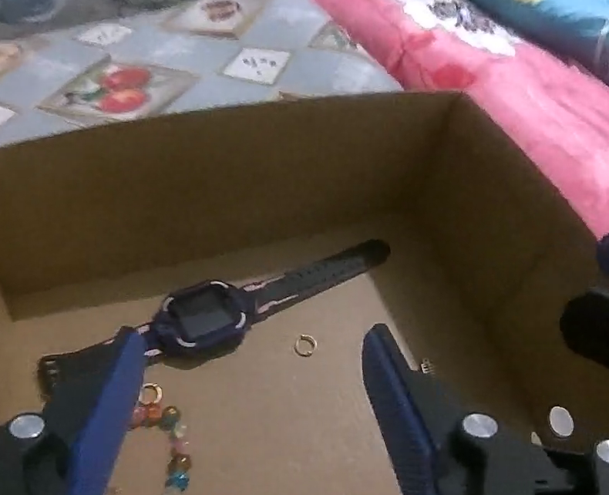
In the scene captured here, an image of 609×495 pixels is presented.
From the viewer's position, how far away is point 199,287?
0.269 metres

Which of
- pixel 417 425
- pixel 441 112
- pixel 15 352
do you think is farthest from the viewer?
pixel 441 112

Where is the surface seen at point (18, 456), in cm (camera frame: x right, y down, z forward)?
(-4.6, 3.5, 6.2)

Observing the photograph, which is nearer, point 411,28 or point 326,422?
point 326,422

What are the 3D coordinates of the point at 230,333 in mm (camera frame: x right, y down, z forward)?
(-40, 48, 258)

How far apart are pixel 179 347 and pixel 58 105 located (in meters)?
0.293

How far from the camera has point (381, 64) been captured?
52.1 cm

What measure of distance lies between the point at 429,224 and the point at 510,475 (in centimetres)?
27.8

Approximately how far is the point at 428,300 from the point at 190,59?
35.9 centimetres

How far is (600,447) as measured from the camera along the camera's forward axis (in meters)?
0.070

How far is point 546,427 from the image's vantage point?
9.73 inches

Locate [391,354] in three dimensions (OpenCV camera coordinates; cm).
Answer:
(2.0, 2.5, 10.6)

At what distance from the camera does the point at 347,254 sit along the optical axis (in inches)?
12.55

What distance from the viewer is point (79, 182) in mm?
220

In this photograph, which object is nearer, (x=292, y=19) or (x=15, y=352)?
(x=15, y=352)

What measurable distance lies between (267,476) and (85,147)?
0.612ft

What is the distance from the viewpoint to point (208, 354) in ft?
0.842

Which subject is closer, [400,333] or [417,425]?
[417,425]

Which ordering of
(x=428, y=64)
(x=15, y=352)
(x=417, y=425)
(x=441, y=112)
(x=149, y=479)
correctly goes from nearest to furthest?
(x=417, y=425), (x=149, y=479), (x=15, y=352), (x=441, y=112), (x=428, y=64)

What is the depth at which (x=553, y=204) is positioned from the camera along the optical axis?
8.82 inches

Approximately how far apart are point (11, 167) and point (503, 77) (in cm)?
49.7

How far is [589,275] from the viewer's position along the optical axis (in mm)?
209

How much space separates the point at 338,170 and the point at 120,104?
0.245 metres
